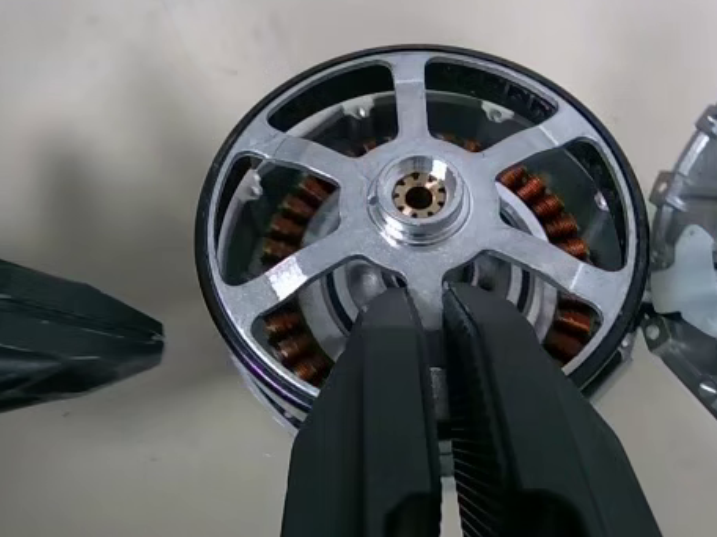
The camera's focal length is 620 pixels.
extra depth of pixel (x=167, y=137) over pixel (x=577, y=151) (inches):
2.7
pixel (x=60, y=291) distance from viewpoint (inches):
4.5
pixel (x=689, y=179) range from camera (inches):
4.9
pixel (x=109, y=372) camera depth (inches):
4.6
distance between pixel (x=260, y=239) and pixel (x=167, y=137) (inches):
3.1
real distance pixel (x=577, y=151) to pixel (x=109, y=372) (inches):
3.7
